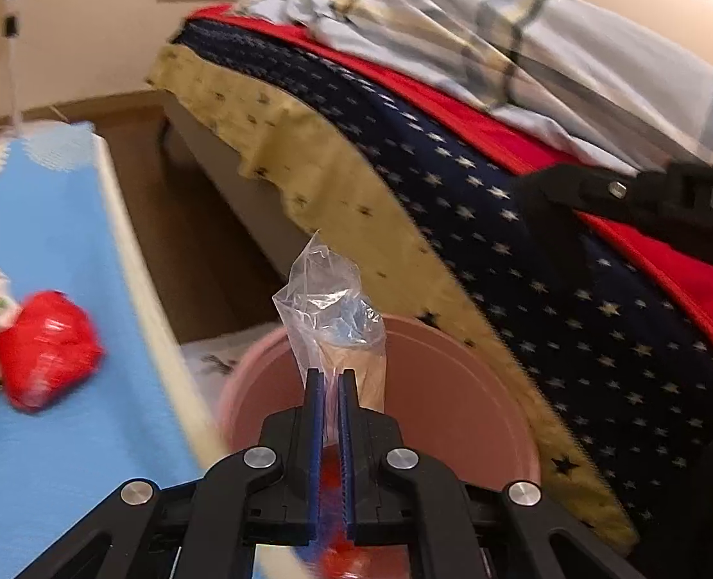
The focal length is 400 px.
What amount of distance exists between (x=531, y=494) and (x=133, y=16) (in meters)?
1.603

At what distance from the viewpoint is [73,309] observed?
0.682 ft

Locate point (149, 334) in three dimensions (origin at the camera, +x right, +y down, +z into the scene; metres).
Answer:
(-0.131, 0.029, 0.227)

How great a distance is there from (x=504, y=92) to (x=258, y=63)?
36.6 cm

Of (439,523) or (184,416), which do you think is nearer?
(439,523)

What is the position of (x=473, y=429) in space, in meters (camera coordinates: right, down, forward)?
(0.111, 0.132, 0.347)

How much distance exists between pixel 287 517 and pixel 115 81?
5.283ft

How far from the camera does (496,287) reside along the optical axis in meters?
0.308

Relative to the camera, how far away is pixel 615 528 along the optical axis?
0.813 feet

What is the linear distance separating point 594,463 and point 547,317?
134 mm

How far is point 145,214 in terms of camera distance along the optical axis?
836 millimetres

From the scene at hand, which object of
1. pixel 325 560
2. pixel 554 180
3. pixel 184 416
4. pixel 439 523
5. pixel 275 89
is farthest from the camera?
pixel 275 89

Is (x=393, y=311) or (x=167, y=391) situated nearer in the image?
(x=167, y=391)

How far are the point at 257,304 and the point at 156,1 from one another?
48.24 inches

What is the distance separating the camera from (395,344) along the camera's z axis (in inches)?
14.43

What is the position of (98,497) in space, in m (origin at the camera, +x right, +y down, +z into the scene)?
(-0.130, 0.108, 0.151)

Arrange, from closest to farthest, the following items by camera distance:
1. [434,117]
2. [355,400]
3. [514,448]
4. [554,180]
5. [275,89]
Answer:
[355,400] < [554,180] < [514,448] < [434,117] < [275,89]

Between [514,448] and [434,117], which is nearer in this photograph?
[514,448]

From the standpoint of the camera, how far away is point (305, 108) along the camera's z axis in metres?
0.443

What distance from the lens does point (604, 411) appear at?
0.836 ft

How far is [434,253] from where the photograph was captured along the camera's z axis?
351mm

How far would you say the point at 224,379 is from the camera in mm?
547

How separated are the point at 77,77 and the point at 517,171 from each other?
4.923 ft
